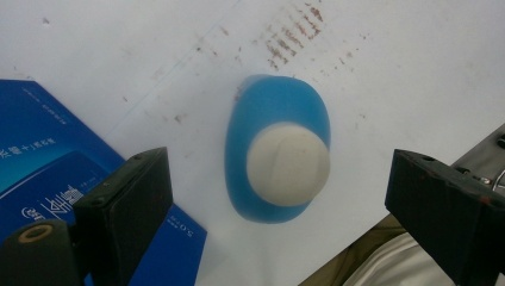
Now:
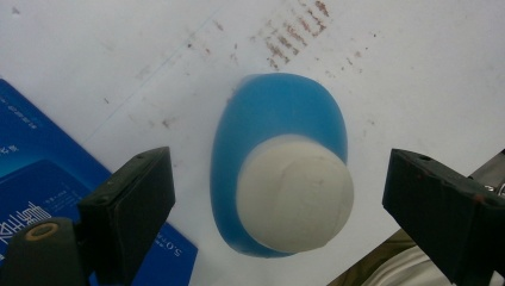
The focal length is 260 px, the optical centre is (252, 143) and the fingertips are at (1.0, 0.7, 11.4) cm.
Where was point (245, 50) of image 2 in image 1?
[248, 52]
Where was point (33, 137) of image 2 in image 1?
[64, 132]
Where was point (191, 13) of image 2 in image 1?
[199, 20]
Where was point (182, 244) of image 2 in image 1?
[194, 227]
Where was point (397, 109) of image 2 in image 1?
[385, 103]
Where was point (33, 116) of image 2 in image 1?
[62, 113]
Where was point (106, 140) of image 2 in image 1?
[125, 134]
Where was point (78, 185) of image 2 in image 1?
[104, 173]
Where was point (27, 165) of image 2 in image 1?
[63, 155]
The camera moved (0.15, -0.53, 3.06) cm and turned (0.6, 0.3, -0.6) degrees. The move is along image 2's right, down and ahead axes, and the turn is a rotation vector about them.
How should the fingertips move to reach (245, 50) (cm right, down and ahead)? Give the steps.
Same point in image 1: (248, 52)
Lens distortion: small
Corrected for the turn = (248, 52) rotated by (-0.6, -0.3, 0.6) degrees = (248, 55)
Disparity in y = 55 - 50 = 5 px, too small to triangulate
Depth ≈ 24.6 cm
Right of the camera = (x - centre x) · depth / focal length = (245 - 252) · 24.6 / 260 = -0.7 cm
Down from the camera = (y - centre y) · depth / focal length = (50 - 143) · 24.6 / 260 = -8.8 cm
Offset = (right, down, depth) - fingertips = (-0.7, -8.8, 24.6) - (1.0, 0.7, 11.4) = (-1.7, -9.5, 13.2) cm
Would closing now pinch that exact spot? no
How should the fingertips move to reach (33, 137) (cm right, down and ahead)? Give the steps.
Same point in image 1: (64, 132)
Lens distortion: small
Corrected for the turn = (64, 132) rotated by (-0.6, -0.3, 0.6) degrees = (62, 133)
Disparity in x = 62 - 33 = 29 px
Pixels from centre = 62 - 252 = -190 px
Depth = (focal length · move right - pixels from centre · move ahead) / disparity = (260 · 0.15 - (-190) · 3.06) / 29 = (39 - (-581.4)) / 29 = 620.4 / 29 = 21.4 cm
Right of the camera ≈ -18.2 cm
Down from the camera ≈ -0.5 cm
Offset = (right, down, depth) - fingertips = (-18.2, -0.5, 21.4) - (1.0, 0.7, 11.4) = (-19.2, -1.2, 10.0) cm
Would closing now pinch that exact spot? no
